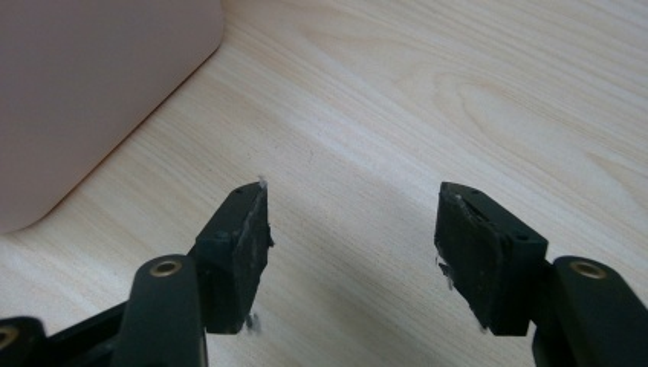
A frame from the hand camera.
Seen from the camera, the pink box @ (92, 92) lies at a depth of 0.126 meters.
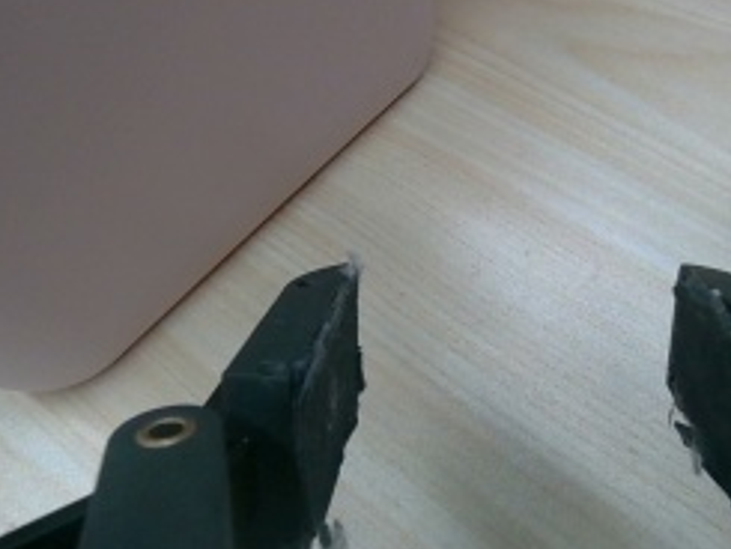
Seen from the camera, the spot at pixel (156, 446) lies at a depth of 0.069 meters.
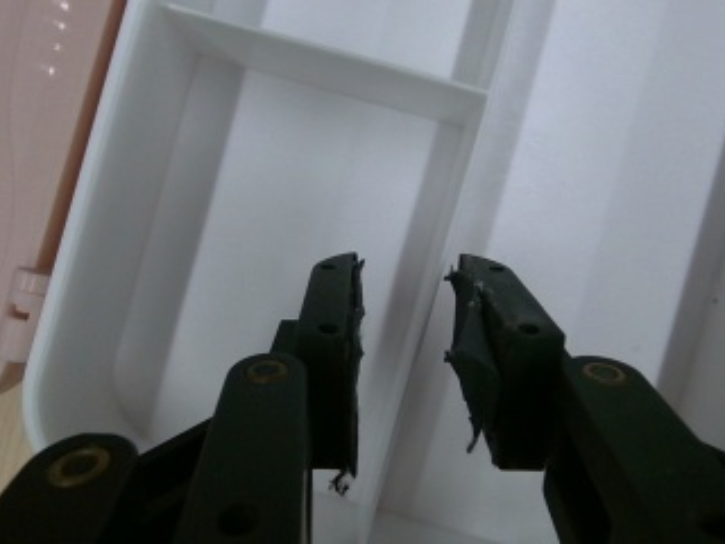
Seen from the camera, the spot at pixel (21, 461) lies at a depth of 0.235 meters.
